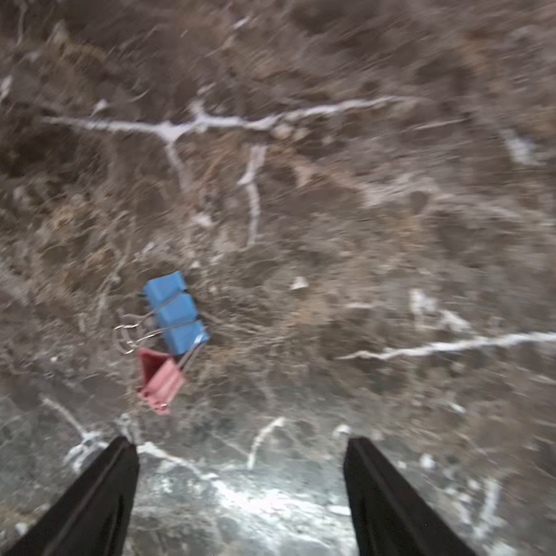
Operator: If I tell the robot to shift its gripper leftward in the camera frame, will that help it reach the blue clip @ column 175, row 313?
1: yes
2: no
Robot: 1
Operator: If I push the pink clip @ column 160, row 380 from its right side, will it move toward the centre or away from the centre of the photo?
1: away from the centre
2: toward the centre
Robot: 1
Operator: After a vertical cut through the gripper's center, which piece, right or left, should I keep to get rid of the pink clip @ column 160, row 380?
1: left
2: right
Robot: 2
